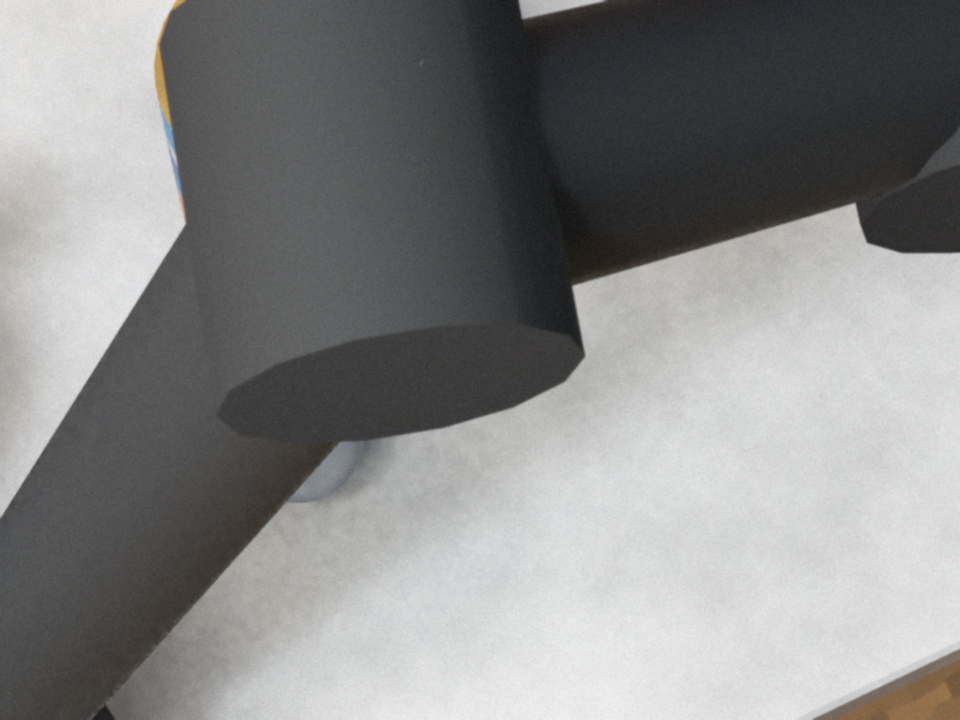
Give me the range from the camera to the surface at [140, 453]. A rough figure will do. 606 mm
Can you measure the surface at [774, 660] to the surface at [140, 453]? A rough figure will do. 432 mm
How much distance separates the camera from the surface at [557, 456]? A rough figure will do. 1021 mm
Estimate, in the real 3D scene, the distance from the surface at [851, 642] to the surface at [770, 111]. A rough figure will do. 469 mm
